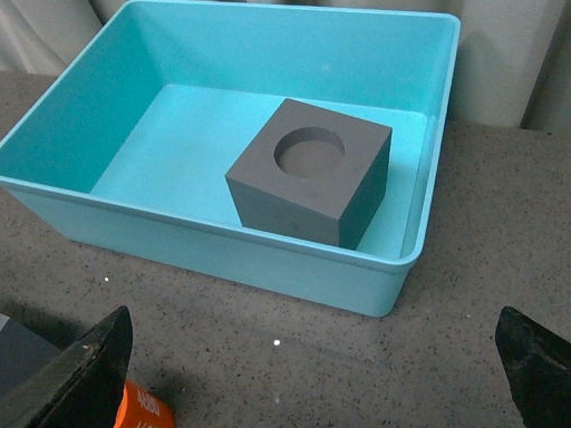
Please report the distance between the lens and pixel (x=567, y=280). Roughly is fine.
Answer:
Maybe 326 mm.
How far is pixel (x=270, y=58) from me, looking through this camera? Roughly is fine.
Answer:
448 mm, roughly.
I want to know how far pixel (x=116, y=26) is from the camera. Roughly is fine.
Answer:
Somewhere near 434 mm.
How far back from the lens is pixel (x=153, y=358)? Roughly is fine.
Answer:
Estimated at 328 mm.
